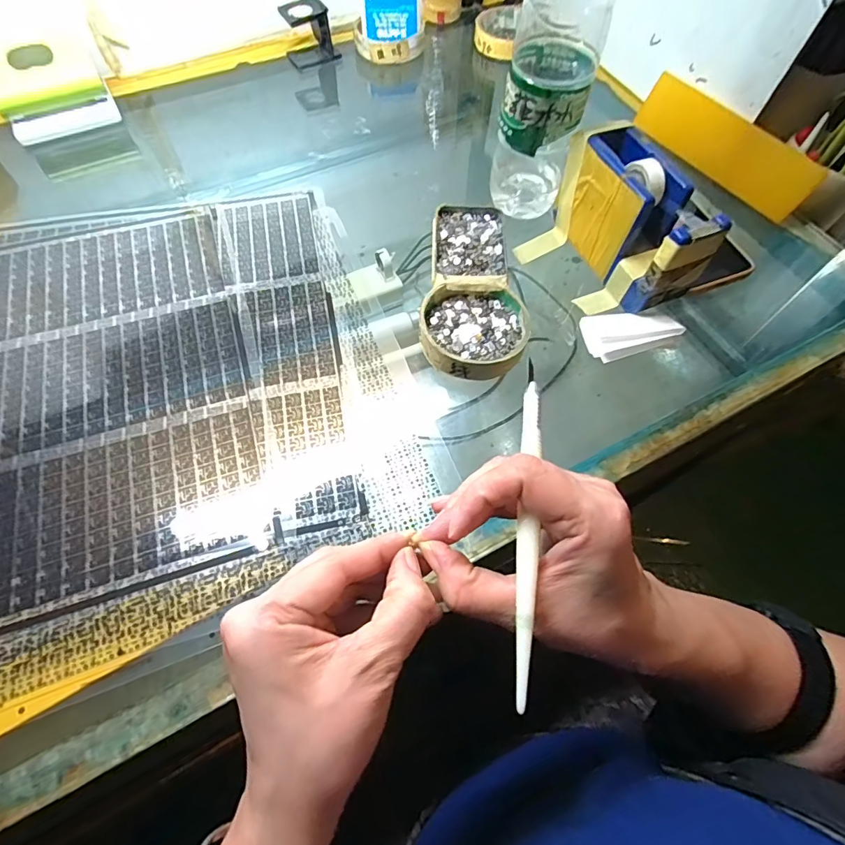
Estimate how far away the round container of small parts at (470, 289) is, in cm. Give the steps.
Opposite edges: (419, 331), (529, 331)
Actual span across the view ≈ 8.4 cm
Apparent span = 529 - 419 = 110 px
Focal length ≈ 460 px
Depth = focal length * actual span / apparent span = 460 * 8.4 / 110 = 35.1 cm
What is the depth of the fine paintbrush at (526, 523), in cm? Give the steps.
Opposite edges: (532, 362), (524, 713)
Actual span across the view ≈ 15.2 cm
Apparent span = sqrt((532 - 524)^2 + (713 - 362)^2) = 351 px
Depth = focal length * actual span / apparent span = 460 * 15.2 / 351 = 19.9 cm
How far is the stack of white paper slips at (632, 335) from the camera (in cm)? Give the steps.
Opposite edges: (583, 340), (685, 330)
Actual span across the view ≈ 7.9 cm
Apparent span = sqrt((685 - 583)^2 + (340 - 330)^2) = 102 px
Depth = focal length * actual span / apparent span = 460 * 7.9 / 102 = 35.6 cm
